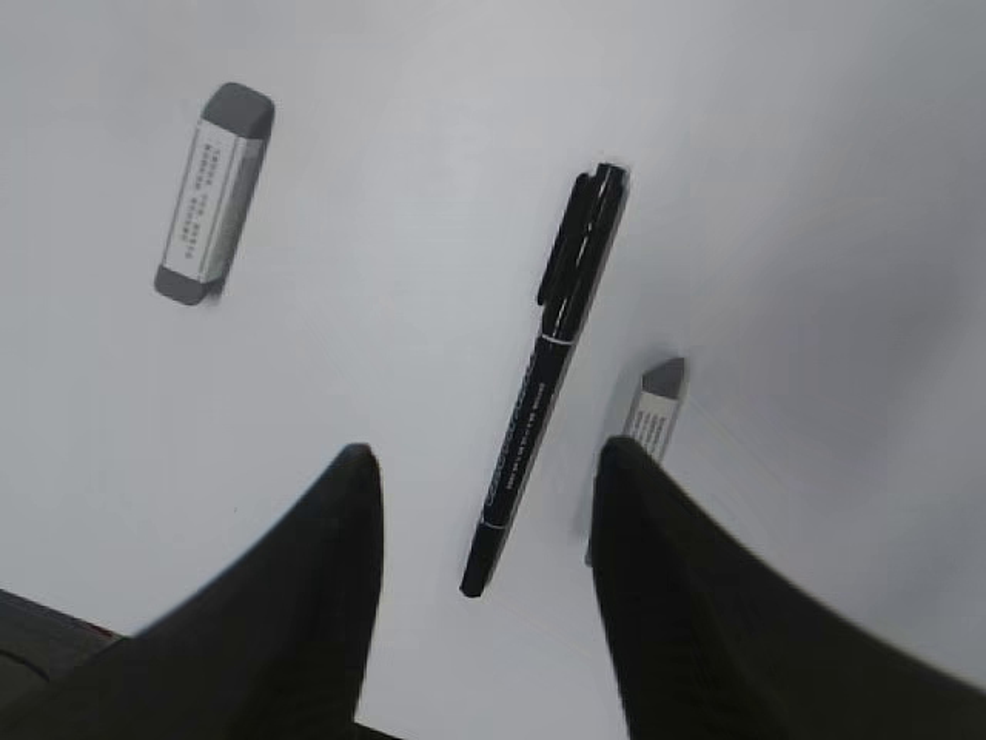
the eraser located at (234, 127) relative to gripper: Left: 6.8 cm, up: 4.0 cm and forward: 11.8 cm.
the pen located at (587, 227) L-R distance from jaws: Right: 2.8 cm.
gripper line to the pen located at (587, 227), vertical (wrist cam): Up: 1.8 cm.
